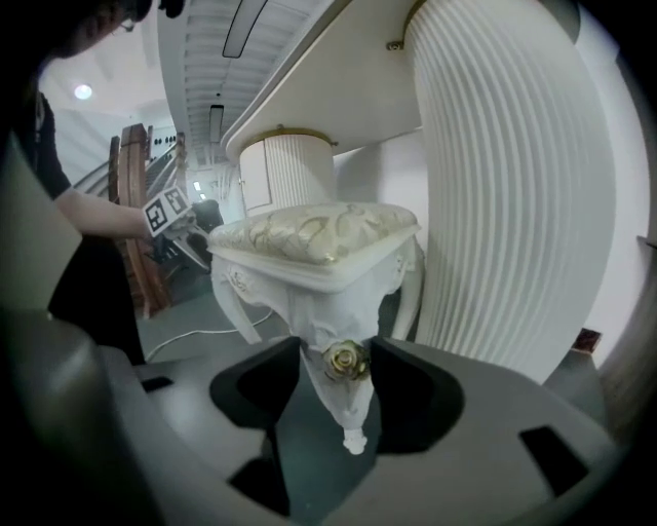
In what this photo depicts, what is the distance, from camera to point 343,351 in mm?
82

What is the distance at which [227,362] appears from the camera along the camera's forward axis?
0.055 meters

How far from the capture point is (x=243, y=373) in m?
0.051

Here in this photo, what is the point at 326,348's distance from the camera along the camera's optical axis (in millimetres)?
86

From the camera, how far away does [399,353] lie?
0.065 metres

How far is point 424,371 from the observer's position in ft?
0.159

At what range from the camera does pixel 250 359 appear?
61 mm

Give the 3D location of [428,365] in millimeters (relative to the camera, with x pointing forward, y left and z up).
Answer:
(51, -41, -44)

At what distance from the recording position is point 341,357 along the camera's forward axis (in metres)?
0.082

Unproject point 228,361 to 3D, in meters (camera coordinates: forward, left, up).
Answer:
(0.056, 0.047, -0.045)

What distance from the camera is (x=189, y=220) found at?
0.270m
